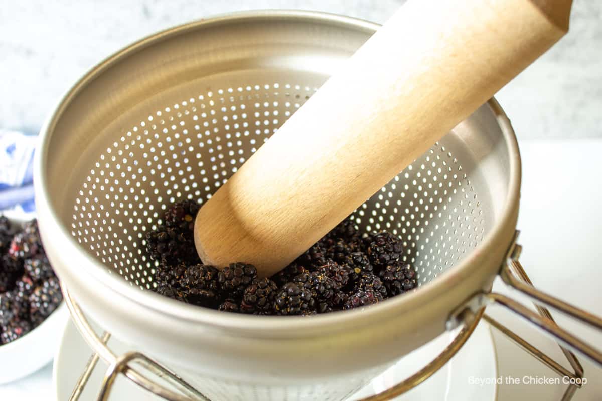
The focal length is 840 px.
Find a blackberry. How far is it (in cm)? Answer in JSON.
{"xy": [171, 246], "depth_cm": 38.8}
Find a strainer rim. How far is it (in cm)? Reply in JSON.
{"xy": [255, 320], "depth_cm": 27.1}
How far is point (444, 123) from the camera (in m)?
0.318
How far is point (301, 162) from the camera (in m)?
0.341
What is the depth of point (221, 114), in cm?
39.7
